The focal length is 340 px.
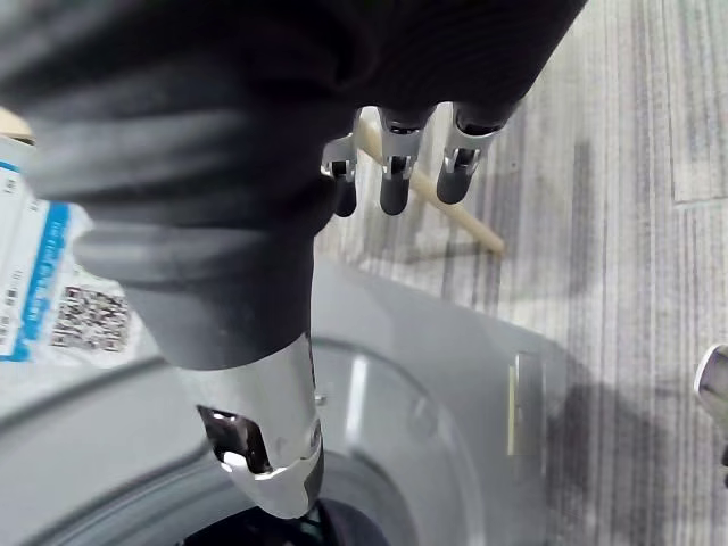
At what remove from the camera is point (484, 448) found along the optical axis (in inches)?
12.55

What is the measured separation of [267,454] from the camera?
72 millimetres

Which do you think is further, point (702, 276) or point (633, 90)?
point (633, 90)

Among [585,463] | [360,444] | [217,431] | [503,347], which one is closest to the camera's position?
[217,431]

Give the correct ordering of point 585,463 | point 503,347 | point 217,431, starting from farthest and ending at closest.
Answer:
point 585,463, point 503,347, point 217,431

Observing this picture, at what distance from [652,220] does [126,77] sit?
0.597m

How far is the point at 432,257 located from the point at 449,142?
22.91 inches

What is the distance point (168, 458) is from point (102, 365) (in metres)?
0.047

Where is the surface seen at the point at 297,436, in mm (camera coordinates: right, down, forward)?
(-12, 33, 75)

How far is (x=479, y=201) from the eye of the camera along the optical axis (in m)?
0.654

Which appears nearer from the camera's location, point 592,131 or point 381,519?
point 381,519

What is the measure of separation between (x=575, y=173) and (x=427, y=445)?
0.502 meters

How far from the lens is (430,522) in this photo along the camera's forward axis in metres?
0.261

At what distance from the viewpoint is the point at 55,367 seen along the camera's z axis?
0.379 feet

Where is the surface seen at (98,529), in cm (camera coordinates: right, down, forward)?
(-9.2, 8.8, 12.1)

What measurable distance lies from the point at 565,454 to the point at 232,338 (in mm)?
556

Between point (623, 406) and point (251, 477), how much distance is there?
0.524 metres

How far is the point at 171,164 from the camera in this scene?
0.044 meters

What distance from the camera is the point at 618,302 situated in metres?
0.462

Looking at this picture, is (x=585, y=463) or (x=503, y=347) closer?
(x=503, y=347)

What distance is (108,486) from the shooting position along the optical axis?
12.5cm

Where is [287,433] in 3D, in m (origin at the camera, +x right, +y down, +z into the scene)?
(-0.014, 0.031, 0.072)

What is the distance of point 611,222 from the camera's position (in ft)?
1.601
